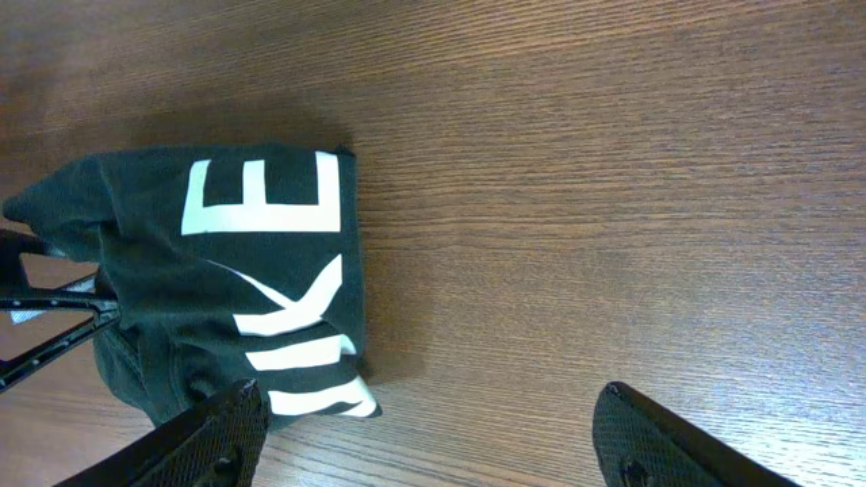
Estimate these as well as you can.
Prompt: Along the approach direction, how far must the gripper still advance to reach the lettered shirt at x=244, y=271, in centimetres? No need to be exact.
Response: 12cm ahead.

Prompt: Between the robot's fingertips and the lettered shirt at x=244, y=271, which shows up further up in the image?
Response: In the image, the lettered shirt at x=244, y=271 appears further up.

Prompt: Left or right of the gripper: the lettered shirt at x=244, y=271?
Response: Should be left.

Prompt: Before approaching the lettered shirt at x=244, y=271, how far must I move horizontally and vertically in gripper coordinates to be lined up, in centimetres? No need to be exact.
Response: The gripper should go 9cm left and 3cm down.

